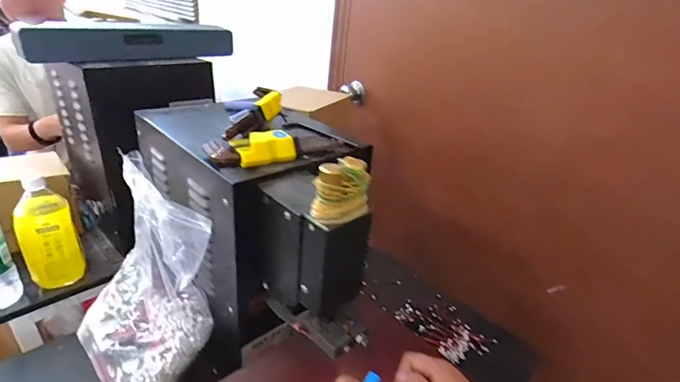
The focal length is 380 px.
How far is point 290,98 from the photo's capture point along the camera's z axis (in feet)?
3.658

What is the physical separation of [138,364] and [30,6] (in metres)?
1.113

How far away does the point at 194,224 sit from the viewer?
487mm

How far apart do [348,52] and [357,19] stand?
10.8 cm

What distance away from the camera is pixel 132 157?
2.048 feet

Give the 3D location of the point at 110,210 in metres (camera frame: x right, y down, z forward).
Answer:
(-0.461, 0.040, 0.773)

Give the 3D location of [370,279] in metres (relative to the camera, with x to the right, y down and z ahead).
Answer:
(0.071, 0.201, 0.876)

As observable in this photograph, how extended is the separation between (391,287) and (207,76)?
61.4 centimetres

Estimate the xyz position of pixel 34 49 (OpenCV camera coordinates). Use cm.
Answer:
(-49.6, -23.0, 62.3)

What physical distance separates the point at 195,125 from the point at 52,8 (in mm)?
908

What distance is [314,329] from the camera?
453 mm

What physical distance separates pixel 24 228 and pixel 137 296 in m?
0.262

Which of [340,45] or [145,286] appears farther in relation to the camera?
[340,45]

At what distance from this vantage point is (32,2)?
3.530ft

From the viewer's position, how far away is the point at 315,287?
412 millimetres

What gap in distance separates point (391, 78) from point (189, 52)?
555 mm

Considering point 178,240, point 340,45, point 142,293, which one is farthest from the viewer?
point 340,45

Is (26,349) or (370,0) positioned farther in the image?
(370,0)

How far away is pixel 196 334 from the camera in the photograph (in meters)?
0.535

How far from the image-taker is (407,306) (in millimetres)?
802

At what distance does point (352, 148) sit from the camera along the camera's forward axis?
53.1 centimetres

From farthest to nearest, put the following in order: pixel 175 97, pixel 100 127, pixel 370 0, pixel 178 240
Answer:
pixel 370 0 → pixel 175 97 → pixel 100 127 → pixel 178 240

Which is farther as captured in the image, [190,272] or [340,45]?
[340,45]
